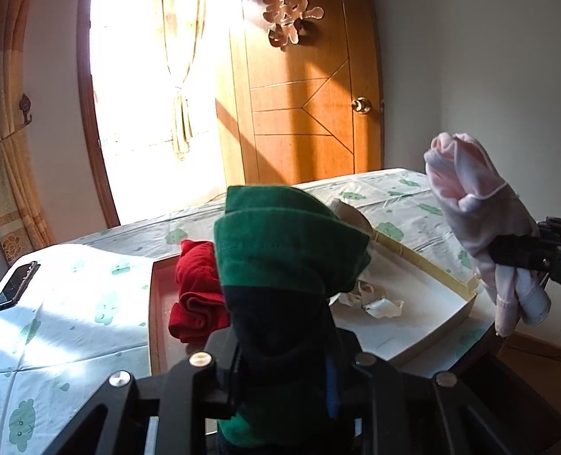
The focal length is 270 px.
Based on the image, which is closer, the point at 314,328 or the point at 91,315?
the point at 314,328

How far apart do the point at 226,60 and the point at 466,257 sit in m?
1.493

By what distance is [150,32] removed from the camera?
204.9cm

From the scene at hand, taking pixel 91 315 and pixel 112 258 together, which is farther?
pixel 112 258

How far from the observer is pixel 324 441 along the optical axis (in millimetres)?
85

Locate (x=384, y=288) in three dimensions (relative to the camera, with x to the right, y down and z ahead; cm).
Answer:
(12.4, 7.1, 29.8)

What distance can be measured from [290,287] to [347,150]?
105.8 centimetres

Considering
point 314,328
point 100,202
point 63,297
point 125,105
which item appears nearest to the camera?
point 314,328

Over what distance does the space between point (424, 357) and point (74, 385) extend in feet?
1.131

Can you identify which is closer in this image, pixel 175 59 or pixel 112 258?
pixel 112 258

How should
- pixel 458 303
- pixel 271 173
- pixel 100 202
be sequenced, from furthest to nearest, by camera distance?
pixel 271 173, pixel 100 202, pixel 458 303

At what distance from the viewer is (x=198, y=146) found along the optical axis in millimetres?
2903

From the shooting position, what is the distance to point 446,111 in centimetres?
82.1

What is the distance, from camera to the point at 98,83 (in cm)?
191.4

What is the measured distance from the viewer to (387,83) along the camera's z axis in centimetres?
90.1

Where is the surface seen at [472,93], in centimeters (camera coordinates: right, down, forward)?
(69.1, -49.5, 71.0)

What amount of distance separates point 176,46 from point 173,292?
302.4cm

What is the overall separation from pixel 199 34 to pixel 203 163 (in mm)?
1565

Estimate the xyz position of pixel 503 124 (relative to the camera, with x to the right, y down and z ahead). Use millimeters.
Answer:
(780, -375, 662)

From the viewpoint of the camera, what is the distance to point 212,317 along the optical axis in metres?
0.232

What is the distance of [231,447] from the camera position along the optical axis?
0.284 feet

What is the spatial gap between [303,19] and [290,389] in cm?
126.2

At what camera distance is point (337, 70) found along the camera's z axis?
93.8 centimetres
